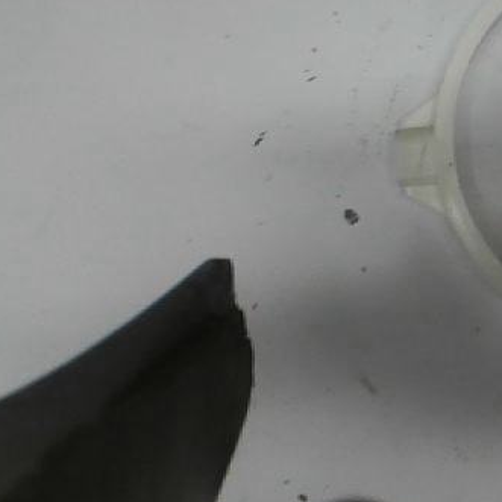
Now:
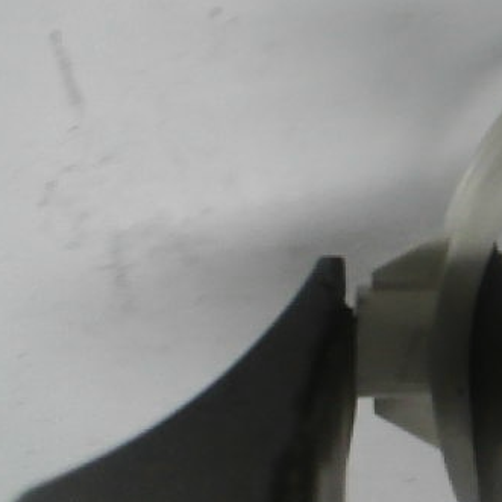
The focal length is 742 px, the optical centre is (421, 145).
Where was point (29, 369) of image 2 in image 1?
[462, 103]
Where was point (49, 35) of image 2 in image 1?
out of view
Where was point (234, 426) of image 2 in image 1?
on the gripper
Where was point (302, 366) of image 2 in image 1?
on the gripper
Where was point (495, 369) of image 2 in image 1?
on the gripper
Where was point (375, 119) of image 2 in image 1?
out of view
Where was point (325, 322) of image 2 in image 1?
on the gripper
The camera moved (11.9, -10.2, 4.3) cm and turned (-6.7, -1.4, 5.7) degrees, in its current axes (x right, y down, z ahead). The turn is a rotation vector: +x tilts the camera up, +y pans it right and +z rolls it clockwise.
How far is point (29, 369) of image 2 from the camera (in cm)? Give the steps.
Match in image 1: (462, 103)
Lens distortion: small
Without the rotation = (462, 103) rotated by (6.7, 1.4, -5.7) degrees = (472, 10)
Disparity in x = 472 - 29 = 443 px
Pixels from centre = 472 - 421 = 51 px
Depth = (focal length · move right - pixels from centre · move ahead) / disparity = (742 · 11.9 - 51 · 4.3) / 443 = (8829.8 - 219.3) / 443 = 8610.5 / 443 = 19.4 cm
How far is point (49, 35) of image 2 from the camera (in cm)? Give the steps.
Match in image 1: out of view, so can't triangulate
Depth ≈ 19.0 cm
